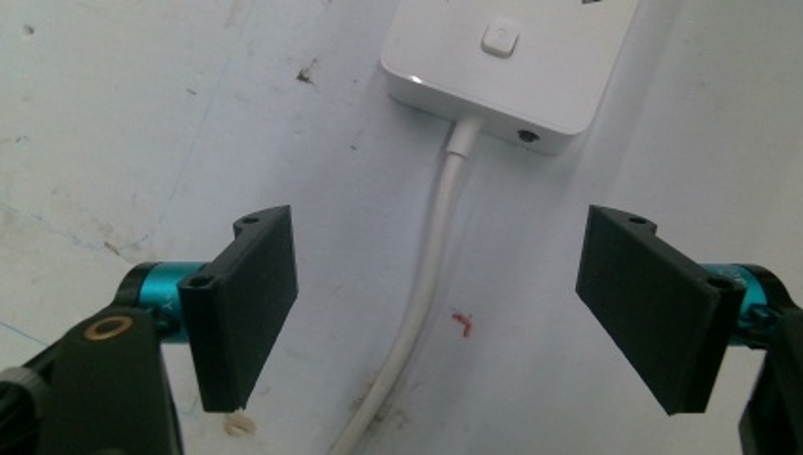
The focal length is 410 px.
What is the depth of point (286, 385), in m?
0.185
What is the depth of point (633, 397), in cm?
16.9
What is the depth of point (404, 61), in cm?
16.1
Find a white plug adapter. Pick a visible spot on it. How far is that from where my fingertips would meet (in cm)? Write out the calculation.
Where the fingertips would meet: pixel (436, 254), depth: about 11.4 cm
White plug adapter: pixel (506, 61), depth: about 15.7 cm
Forward = object depth - fingertip depth = 15.7 - 11.4 = 4.3 cm
Right of the fingertips: about 3.1 cm
Down from the fingertips: about -7.1 cm
Distance = sqrt(forward^2 + right^2 + down^2) = sqrt(4.3^2 + 3.1^2 + (-7.1)^2) = 8.9 cm
